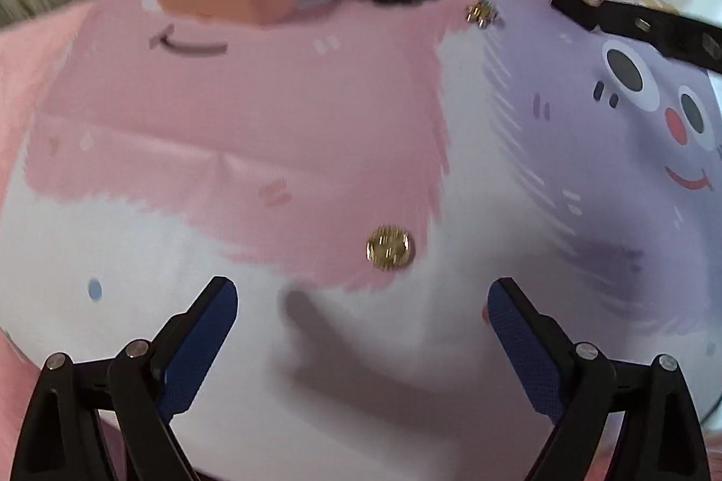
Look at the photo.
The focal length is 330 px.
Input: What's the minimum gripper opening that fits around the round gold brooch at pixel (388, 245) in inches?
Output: It's about 0.8 inches across.
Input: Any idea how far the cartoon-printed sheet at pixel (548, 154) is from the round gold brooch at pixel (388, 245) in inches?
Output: It comes to 4.0 inches.
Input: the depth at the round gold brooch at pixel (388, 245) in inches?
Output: Roughly 5.7 inches.
